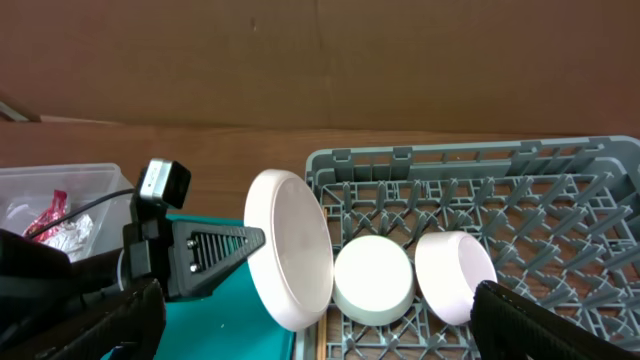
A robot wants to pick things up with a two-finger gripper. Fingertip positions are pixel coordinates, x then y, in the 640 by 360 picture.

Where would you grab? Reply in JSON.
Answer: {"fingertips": [[557, 209], [579, 235]]}

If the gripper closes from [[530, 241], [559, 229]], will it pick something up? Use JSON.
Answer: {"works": false, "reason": "misses"}

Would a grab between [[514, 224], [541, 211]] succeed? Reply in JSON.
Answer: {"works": true}

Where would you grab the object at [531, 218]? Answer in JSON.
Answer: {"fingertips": [[515, 221], [550, 227]]}

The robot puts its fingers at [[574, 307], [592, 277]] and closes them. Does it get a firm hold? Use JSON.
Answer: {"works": false, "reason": "slips"}

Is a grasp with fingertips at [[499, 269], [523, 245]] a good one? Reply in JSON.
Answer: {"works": false, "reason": "slips"}

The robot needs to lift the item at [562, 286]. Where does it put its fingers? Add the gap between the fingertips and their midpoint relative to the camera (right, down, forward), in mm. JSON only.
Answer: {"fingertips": [[498, 243], [541, 284]], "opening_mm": 75, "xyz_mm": [297, 126, 474]}

